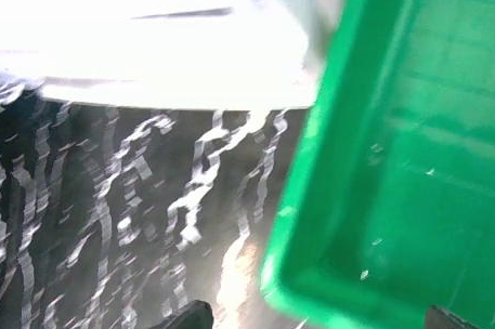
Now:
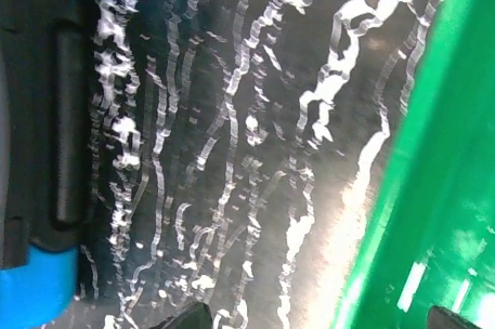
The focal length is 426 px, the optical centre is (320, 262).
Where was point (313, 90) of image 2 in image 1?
[180, 197]
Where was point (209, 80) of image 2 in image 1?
[79, 183]
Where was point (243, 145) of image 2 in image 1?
[115, 243]
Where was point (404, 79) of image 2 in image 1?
[257, 193]
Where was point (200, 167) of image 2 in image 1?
[72, 263]
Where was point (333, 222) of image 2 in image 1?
hidden
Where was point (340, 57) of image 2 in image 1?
[203, 172]
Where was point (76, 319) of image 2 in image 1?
out of view
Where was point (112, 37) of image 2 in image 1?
out of view
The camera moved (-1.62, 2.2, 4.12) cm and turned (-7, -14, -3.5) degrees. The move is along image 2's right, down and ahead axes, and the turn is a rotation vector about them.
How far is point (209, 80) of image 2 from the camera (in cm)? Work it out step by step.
Match in image 1: (79, 183)
Lens distortion: small
Without the rotation = (79, 183) rotated by (7, 14, 3.5) degrees = (203, 127)
Disparity in y = 127 − 80 = 47 px
Pixels from centre = 127 − 262 = -135 px
Depth = (focal length × move down − pixels from centre × move ahead) ÷ disparity = (426 × 2.2 − (-135) × 4.12) ÷ 47 = (937.2 − (-556.2)) ÷ 47 = 1493.4 ÷ 47 = 31.8 cm
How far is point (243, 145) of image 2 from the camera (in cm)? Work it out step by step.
Match in image 1: (115, 243)
Lens distortion: small
Without the rotation = (115, 243) rotated by (7, 14, 3.5) degrees = (233, 185)
Disparity in y = 185 − 145 = 40 px
Pixels from centre = 185 − 262 = -77 px
Depth = (focal length × move down − pixels from centre × move ahead) ÷ disparity = (426 × 2.2 − (-77) × 4.12) ÷ 40 = (937.2 − (-317.24)) ÷ 40 = 1254.44 ÷ 40 = 31.4 cm
